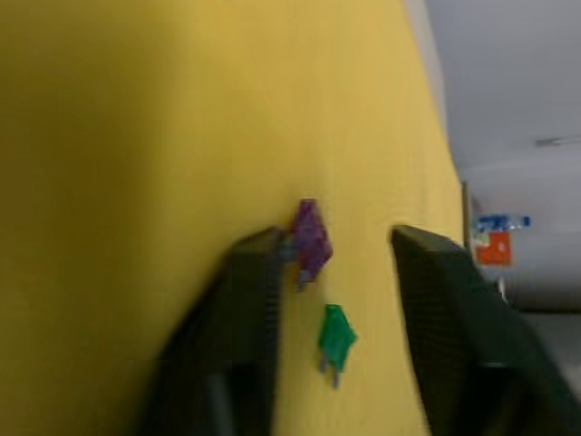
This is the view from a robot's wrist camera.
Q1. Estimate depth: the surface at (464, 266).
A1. 72 mm.

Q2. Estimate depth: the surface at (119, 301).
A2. 64 mm.

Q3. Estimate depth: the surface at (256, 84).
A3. 105 mm.

